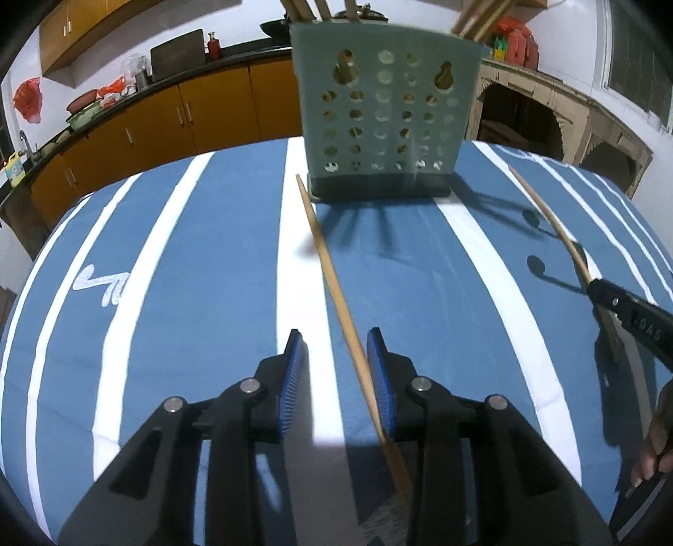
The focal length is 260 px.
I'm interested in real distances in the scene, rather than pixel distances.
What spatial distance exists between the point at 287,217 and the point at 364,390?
0.456 ft

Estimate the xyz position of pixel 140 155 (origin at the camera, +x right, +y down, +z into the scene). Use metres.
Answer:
(-1.162, -0.703, 1.084)

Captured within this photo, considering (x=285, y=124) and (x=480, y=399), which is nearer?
(x=480, y=399)

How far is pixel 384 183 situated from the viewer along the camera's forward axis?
20.0cm

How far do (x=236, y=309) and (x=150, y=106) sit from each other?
1.490 metres

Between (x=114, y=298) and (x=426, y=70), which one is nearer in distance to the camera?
(x=426, y=70)

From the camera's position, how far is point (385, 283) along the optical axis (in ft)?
0.502

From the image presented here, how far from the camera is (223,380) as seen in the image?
116 millimetres

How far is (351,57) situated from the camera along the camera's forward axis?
0.116m

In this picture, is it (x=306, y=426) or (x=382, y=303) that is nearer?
(x=306, y=426)

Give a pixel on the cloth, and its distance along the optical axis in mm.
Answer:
[372, 280], 155 mm

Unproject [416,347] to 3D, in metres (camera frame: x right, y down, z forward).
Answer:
(0.042, 0.039, 0.126)

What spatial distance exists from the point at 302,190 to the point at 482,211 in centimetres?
16.2

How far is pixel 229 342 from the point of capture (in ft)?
0.426

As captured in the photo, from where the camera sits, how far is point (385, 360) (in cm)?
9.4

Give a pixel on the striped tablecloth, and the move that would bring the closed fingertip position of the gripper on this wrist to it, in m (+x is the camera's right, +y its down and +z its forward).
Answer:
(210, 261), offset (-0.089, -0.044, 0.038)

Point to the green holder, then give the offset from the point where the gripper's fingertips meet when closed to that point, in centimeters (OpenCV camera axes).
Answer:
(381,122), offset (3.2, -14.1, 2.6)

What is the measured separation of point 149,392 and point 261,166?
237 millimetres

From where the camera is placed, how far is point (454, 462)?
46mm

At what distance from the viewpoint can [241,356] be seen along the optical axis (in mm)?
125
